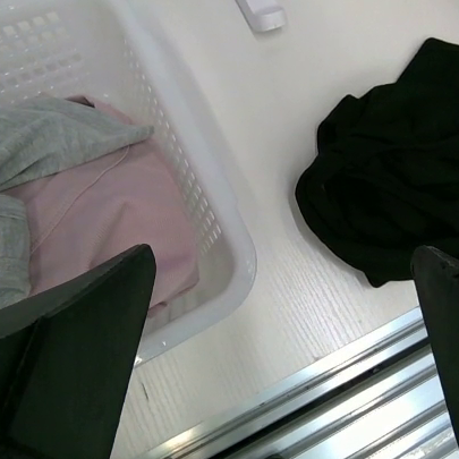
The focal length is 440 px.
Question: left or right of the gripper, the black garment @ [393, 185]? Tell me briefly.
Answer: Should be right.

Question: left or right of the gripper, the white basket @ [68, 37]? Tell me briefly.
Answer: Should be left.

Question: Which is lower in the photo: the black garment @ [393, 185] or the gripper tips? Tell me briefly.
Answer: In the photo, the gripper tips appear lower than the black garment @ [393, 185].

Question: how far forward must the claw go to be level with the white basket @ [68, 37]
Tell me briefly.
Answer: Still 23.1 cm.

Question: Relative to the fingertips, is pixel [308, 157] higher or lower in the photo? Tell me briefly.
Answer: In the photo, pixel [308, 157] appears higher than the fingertips.

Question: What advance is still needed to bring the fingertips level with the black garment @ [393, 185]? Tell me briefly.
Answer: Approx. 16.9 cm.

